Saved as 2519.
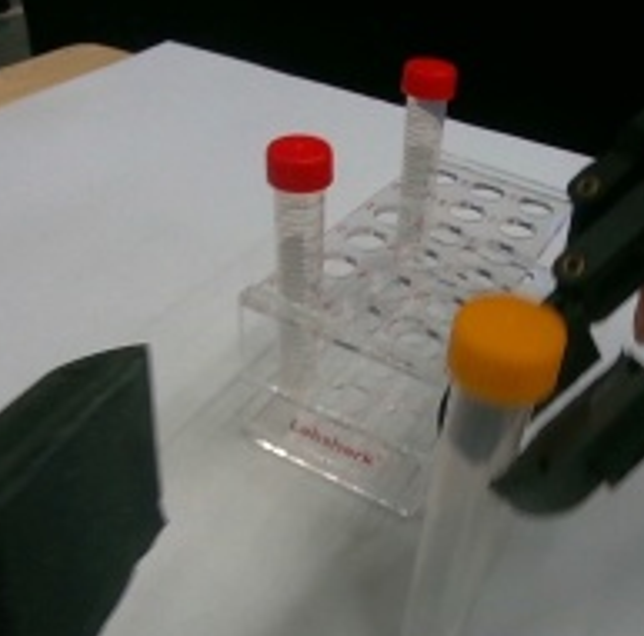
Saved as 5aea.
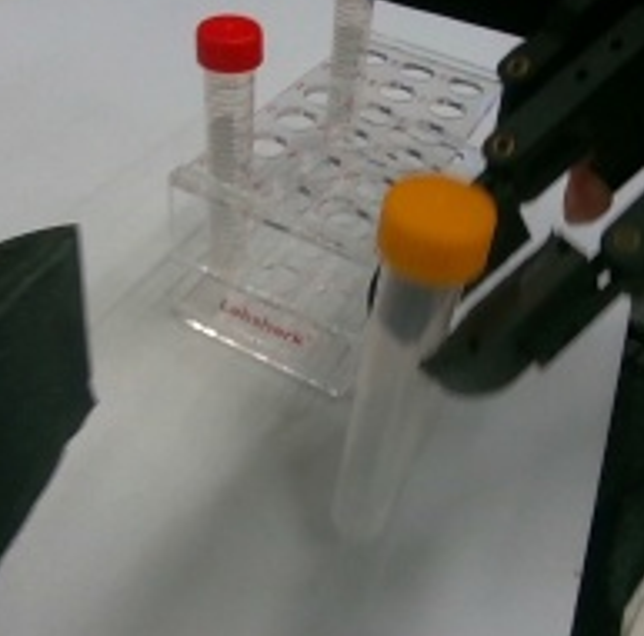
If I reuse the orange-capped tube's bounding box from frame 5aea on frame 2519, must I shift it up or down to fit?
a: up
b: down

b

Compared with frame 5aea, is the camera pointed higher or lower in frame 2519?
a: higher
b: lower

a

